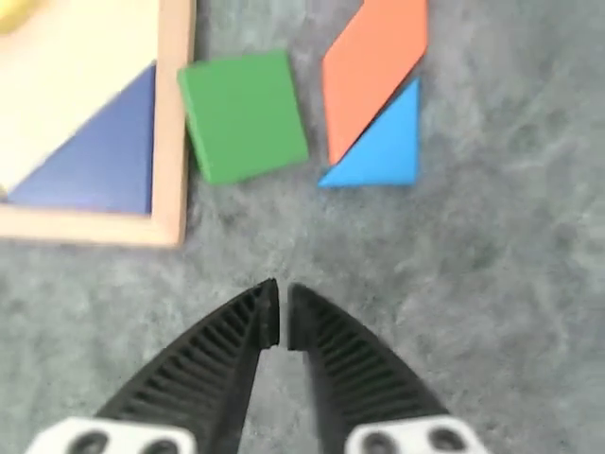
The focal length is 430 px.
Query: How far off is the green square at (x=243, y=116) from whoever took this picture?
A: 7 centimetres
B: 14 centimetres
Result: B
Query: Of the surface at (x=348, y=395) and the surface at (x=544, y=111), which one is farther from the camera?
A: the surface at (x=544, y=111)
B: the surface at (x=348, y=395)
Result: A
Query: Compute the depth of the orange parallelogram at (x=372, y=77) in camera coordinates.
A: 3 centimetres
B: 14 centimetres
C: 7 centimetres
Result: B
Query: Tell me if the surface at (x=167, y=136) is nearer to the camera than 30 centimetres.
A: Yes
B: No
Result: A
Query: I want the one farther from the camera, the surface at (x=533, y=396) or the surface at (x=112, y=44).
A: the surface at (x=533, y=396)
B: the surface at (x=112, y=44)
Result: A
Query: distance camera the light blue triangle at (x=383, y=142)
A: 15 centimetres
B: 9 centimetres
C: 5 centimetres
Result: A
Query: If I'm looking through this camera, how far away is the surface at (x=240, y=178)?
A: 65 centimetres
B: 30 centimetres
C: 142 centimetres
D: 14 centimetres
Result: D
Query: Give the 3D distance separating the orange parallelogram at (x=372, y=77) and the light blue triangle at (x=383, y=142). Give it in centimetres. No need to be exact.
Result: 2 centimetres
